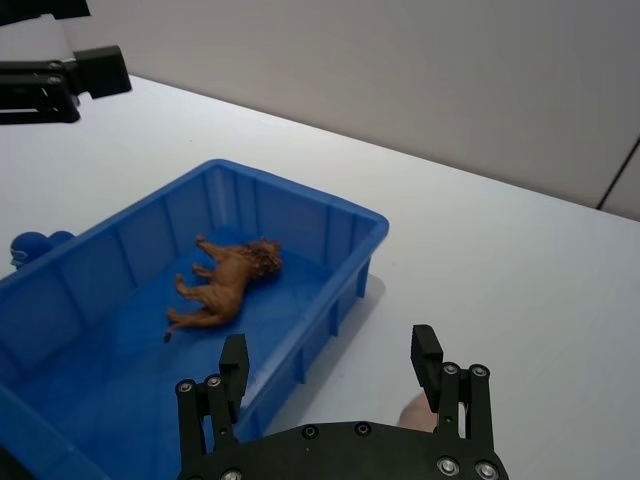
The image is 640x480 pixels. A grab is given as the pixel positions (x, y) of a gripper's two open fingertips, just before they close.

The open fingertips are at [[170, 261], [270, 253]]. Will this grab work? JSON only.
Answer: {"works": false, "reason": "finger_hits_object"}

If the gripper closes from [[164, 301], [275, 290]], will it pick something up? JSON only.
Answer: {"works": true}

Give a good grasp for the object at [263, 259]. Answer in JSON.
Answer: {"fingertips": [[172, 297], [268, 291]]}

